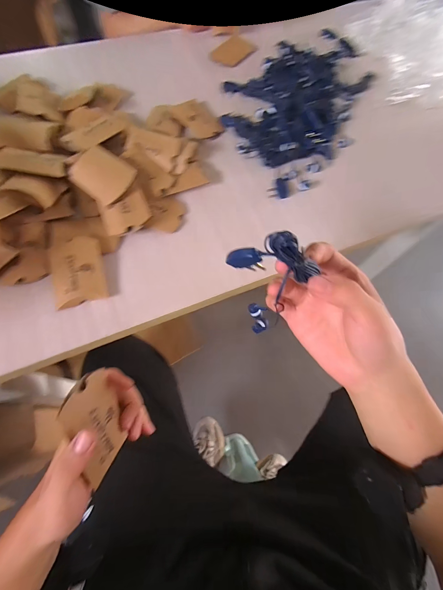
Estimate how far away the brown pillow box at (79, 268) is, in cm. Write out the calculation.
Edges: (72, 238), (84, 302)
True span ≈ 8.0 cm
Apparent span = sqrt((84 - 72)^2 + (302 - 238)^2) = 65 px
Focal length ≈ 280 px
Distance from the camera = focal length * true span / apparent span = 280 * 8.0 / 65 = 34.5 cm
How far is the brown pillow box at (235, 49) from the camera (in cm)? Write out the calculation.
Edges: (217, 63), (247, 40)
True span ≈ 7.4 cm
Apparent span = sqrt((247 - 217)^2 + (63 - 40)^2) = 38 px
Distance from the camera = focal length * true span / apparent span = 280 * 7.4 / 38 = 54.5 cm
